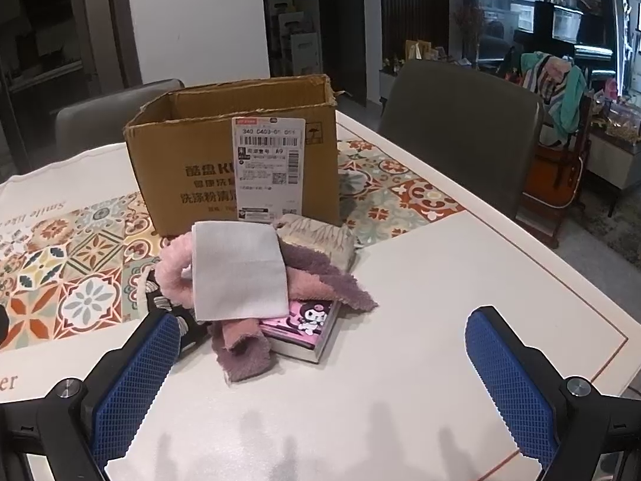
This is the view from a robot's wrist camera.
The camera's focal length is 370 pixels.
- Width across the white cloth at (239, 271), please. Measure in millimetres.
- 75 millimetres.
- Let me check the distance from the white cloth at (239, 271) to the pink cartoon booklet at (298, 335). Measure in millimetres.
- 68 millimetres.
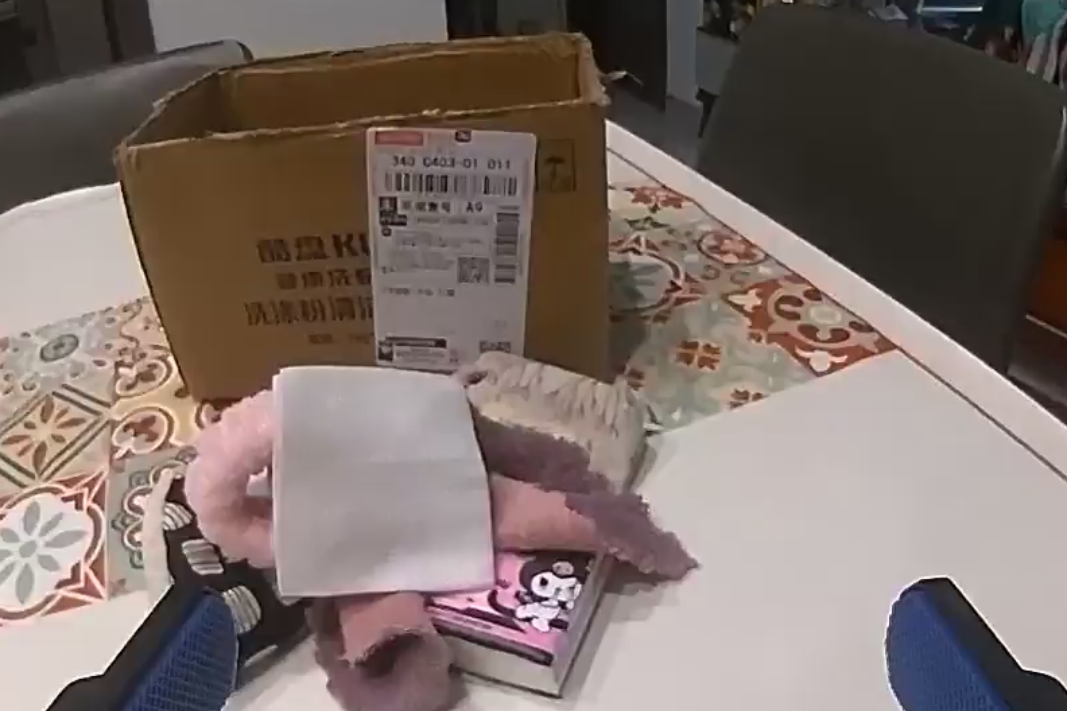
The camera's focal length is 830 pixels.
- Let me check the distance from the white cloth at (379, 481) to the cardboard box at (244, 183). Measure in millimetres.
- 163 millimetres.
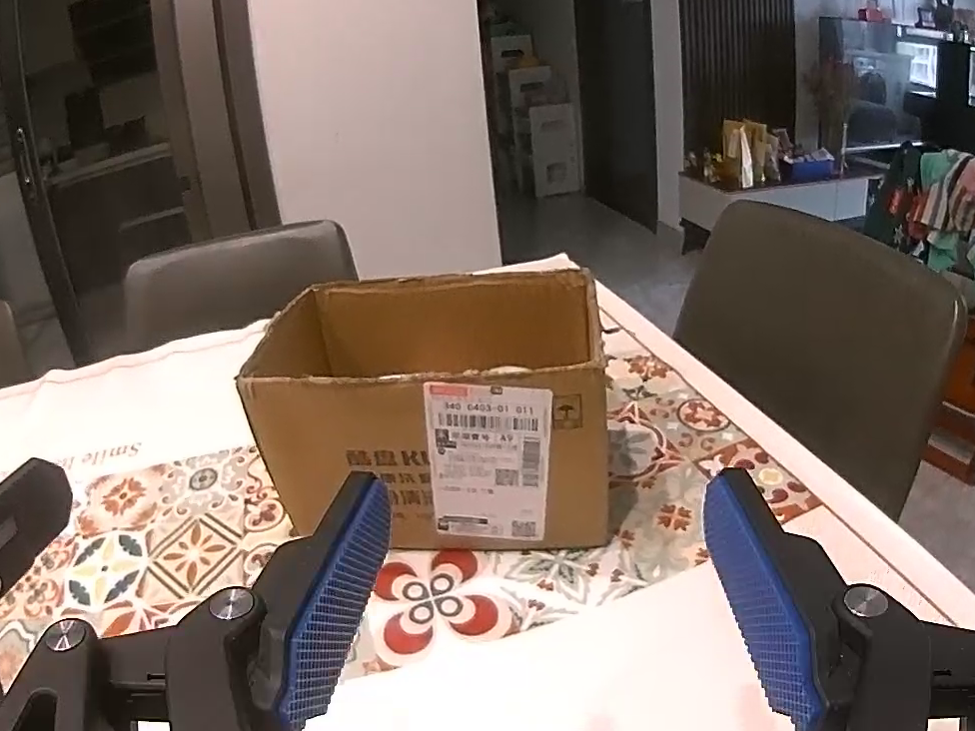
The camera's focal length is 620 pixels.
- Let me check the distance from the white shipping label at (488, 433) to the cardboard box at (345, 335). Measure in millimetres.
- 196 millimetres.
